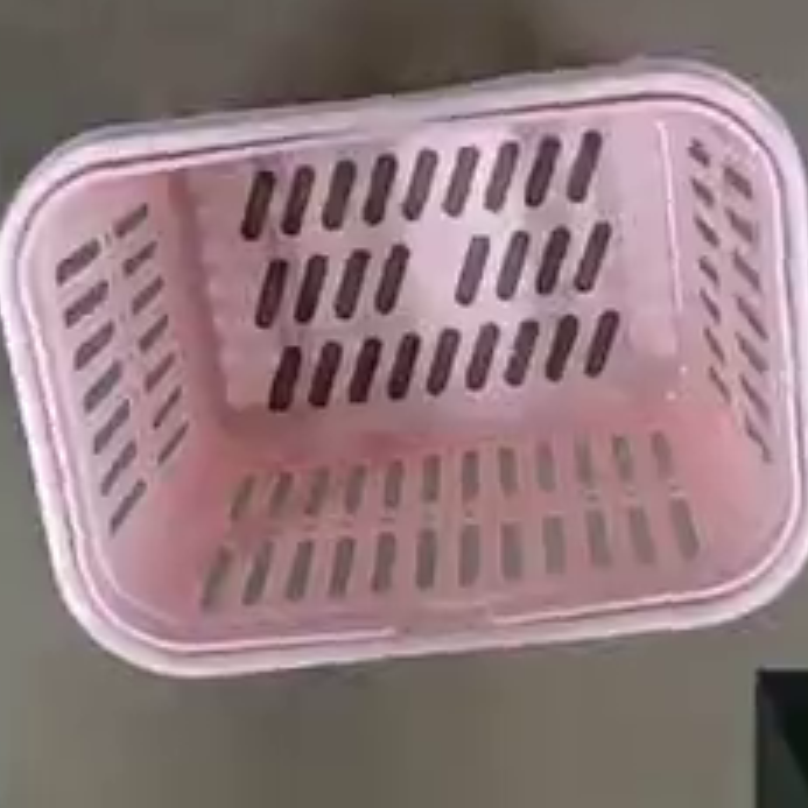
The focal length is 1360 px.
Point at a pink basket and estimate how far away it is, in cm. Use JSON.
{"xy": [452, 369], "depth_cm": 62.3}
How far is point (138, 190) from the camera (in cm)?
56.7
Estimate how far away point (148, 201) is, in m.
0.582
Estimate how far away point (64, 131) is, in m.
0.604
